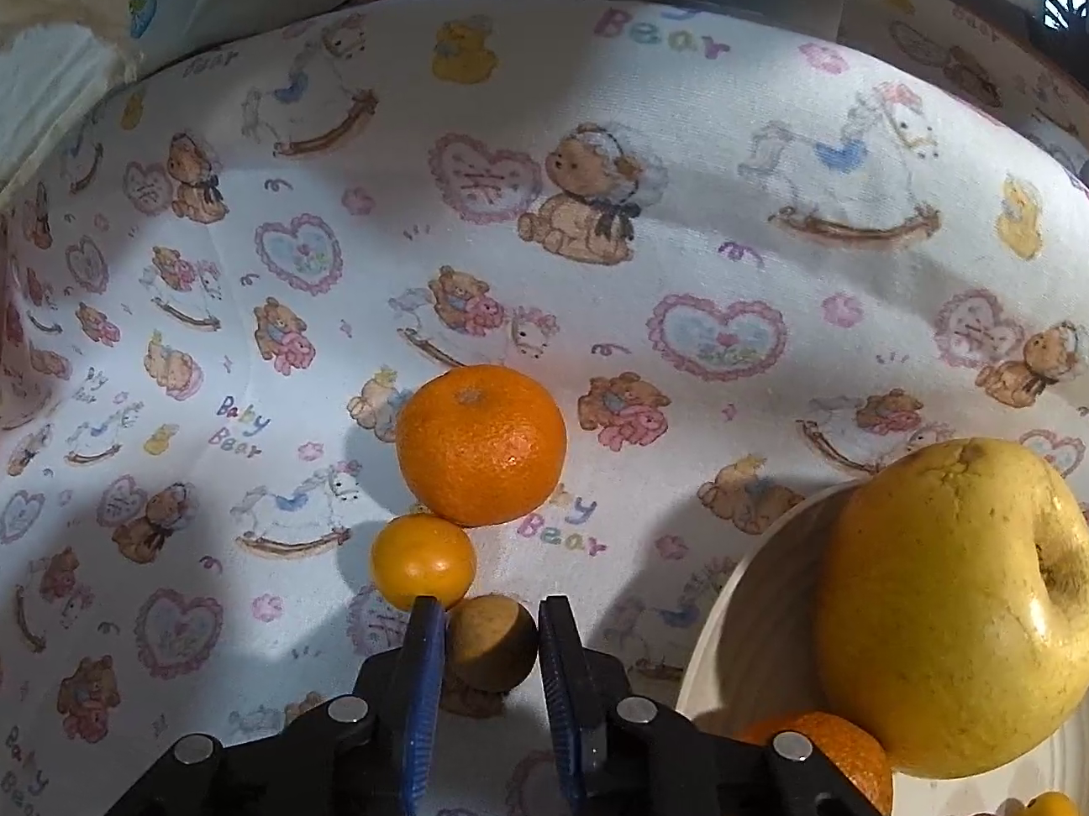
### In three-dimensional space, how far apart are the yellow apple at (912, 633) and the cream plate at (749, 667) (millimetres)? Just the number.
51

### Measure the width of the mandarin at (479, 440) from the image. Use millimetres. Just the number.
49

